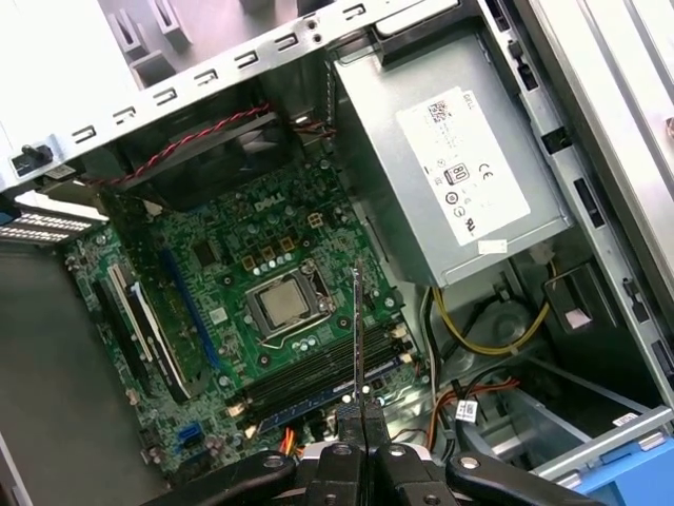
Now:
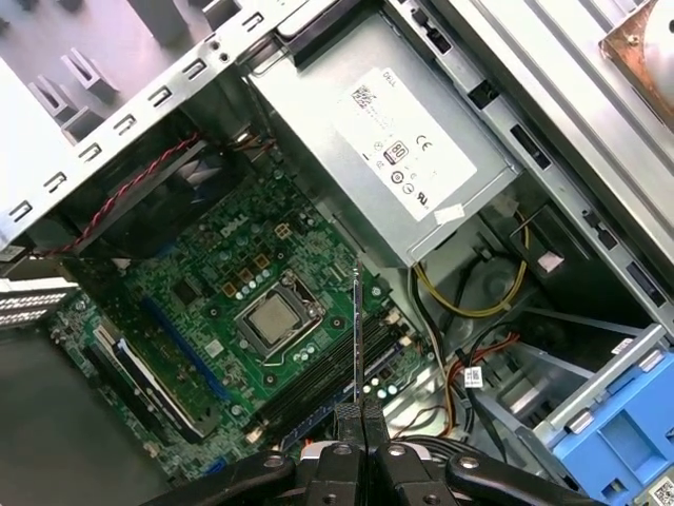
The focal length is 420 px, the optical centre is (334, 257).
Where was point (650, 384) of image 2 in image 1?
[646, 463]
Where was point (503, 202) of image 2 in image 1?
[540, 250]
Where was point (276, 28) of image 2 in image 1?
[374, 24]
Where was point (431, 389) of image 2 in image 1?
[416, 411]
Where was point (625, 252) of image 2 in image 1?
[654, 329]
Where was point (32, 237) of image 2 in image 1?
[84, 163]
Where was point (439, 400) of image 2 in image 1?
[422, 424]
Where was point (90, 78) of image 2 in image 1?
[169, 24]
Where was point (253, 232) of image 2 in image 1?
[286, 213]
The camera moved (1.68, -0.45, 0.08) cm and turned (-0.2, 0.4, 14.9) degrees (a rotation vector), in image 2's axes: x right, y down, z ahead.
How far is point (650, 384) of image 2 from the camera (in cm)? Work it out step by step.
In image 1: (646, 463)
Lens distortion: small
Without the rotation = (646, 463) rotated by (0.2, -0.4, -14.9) degrees = (683, 374)
Disparity in x = 683 - 650 = 33 px
Pixels from centre = 683 - 334 = 349 px
Depth = (focal length * move right - pixels from centre * move ahead) / disparity = (420 * 1.68 - 349 * 0.08) / 33 = (705.6 - 27.92) / 33 = 677.68 / 33 = 20.5 cm
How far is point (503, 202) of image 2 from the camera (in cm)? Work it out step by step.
In image 1: (540, 250)
Lens distortion: small
Without the rotation = (540, 250) rotated by (0.2, -0.4, -14.9) degrees = (528, 196)
Disparity in x = 528 - 503 = 25 px
Pixels from centre = 528 - 334 = 194 px
Depth = (focal length * move right - pixels from centre * move ahead) / disparity = (420 * 1.68 - 194 * 0.08) / 25 = (705.6 - 15.52) / 25 = 690.08 / 25 = 27.6 cm
